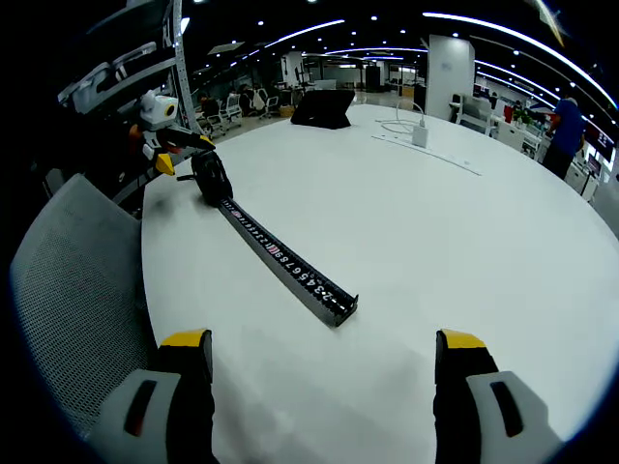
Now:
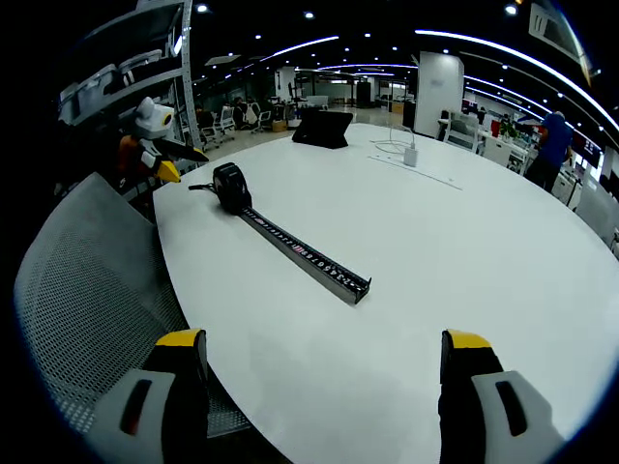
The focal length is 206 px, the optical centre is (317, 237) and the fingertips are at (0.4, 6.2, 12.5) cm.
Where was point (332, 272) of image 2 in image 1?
[309, 282]
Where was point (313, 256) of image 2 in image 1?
[289, 260]
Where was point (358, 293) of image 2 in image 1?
[341, 313]
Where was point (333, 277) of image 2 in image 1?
[309, 290]
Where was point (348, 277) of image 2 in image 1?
[329, 291]
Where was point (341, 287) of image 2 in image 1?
[319, 304]
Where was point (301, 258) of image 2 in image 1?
[275, 261]
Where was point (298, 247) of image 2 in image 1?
[273, 247]
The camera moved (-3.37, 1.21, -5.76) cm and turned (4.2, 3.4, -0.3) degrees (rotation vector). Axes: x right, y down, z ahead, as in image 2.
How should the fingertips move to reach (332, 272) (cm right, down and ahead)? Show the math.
Same point in image 1: (309, 282)
Lens distortion: small
Corrected for the turn = (309, 282) rotated by (-4.2, -3.4, 0.3) degrees = (296, 298)
Disparity in x = 296 − 332 = -36 px
Pixels from centre = 296 − 317 = -21 px
Depth = (focal length × move right − pixels from centre × move ahead) / disparity = (206 × (-3.37) − (-21) × (-5.76)) / (-36) = (-694.22 − 120.96) / (-36) = -815.18 / (-36) = 22.6 cm
Right of the camera = (x − centre x) × depth / focal length = (332 − 317) × 22.6 / 206 = 1.6 cm
Down from the camera = (y − centre y) × depth / focal length = (272 − 237) × 22.6 / 206 = 3.8 cm
Offset = (right, down, depth) − fingertips = (1.6, 3.8, 22.6) − (0.4, 6.2, 12.5) = (1.2, -2.4, 10.1) cm
Between the fingers? no
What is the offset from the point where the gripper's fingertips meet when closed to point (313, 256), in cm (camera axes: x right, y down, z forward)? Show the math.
Same point in image 1: (289, 260)
Lens distortion: small
Corrected for the turn = (289, 260) rotated by (-4.2, -3.4, 0.3) degrees = (276, 276)
Disparity in x = 276 − 313 = -37 px
Pixels from centre = 276 − 317 = -41 px
Depth = (focal length × move right − pixels from centre × move ahead) / disparity = (206 × (-3.37) − (-41) × (-5.76)) / (-37) = (-694.22 − 236.16) / (-37) = -930.38 / (-37) = 25.1 cm
Right of the camera = (x − centre x) × depth / focal length = (313 − 317) × 25.1 / 206 = -0.5 cm
Down from the camera = (y − centre y) × depth / focal length = (256 − 237) × 25.1 / 206 = 2.3 cm
Offset = (right, down, depth) − fingertips = (-0.5, 2.3, 25.1) − (0.4, 6.2, 12.5) = (-0.9, -3.9, 12.6) cm
Between the fingers? no
